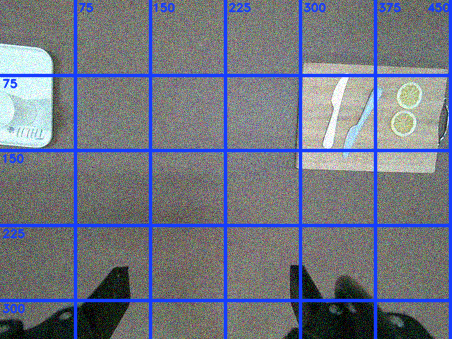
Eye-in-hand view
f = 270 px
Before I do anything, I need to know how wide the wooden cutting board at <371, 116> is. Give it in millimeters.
334 mm
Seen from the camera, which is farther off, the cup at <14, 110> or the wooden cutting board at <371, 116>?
The wooden cutting board
